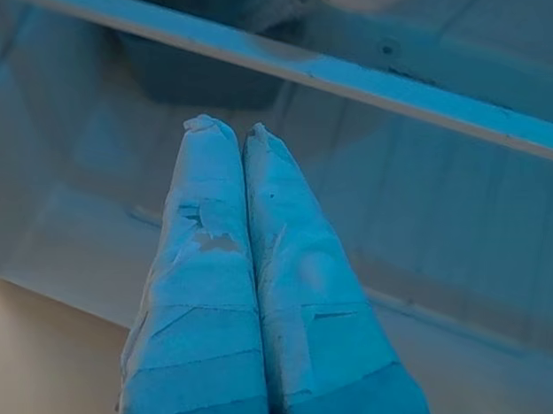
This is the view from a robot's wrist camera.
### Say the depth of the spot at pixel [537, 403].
around 29.0cm

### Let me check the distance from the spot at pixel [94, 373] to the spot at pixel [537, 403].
around 22.7cm

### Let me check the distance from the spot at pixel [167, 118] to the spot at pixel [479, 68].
around 17.5cm

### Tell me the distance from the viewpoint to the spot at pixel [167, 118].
around 31.4cm

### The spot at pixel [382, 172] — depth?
around 31.5cm

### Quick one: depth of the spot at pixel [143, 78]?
around 29.3cm

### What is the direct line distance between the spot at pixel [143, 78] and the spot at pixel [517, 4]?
around 19.1cm

